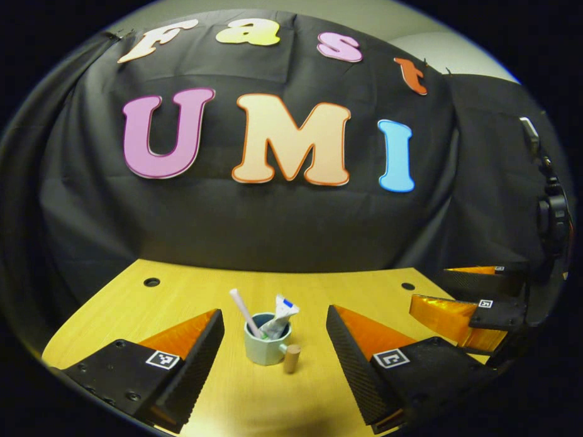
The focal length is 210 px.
Q1. From this vantage point, how far off is the pale green cup @ (265, 351)? Answer in cm.
A1. 25.7 centimeters

Q2. Quick one: depth of the point at (337, 263)? Answer in cm.
A2. 66.7 centimeters

Q3. Camera distance of the wooden handle @ (292, 358)? Answer in cm.
A3. 23.8 centimeters

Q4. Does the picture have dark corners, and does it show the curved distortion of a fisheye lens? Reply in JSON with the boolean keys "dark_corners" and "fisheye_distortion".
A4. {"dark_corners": true, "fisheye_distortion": true}

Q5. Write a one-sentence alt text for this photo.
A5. A fisheye view from a gripper shows a cup holding a couple of items on a wooden table, with colourful letters on a black backdrop behind it.

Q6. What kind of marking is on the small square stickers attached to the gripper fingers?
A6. Black-and-white fiducial marker patterns

Q7. What's the distance to the point at (132, 348) from the camera position? Answer in cm.
A7. 5.2 centimeters

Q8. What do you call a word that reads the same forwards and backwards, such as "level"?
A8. A palindrome

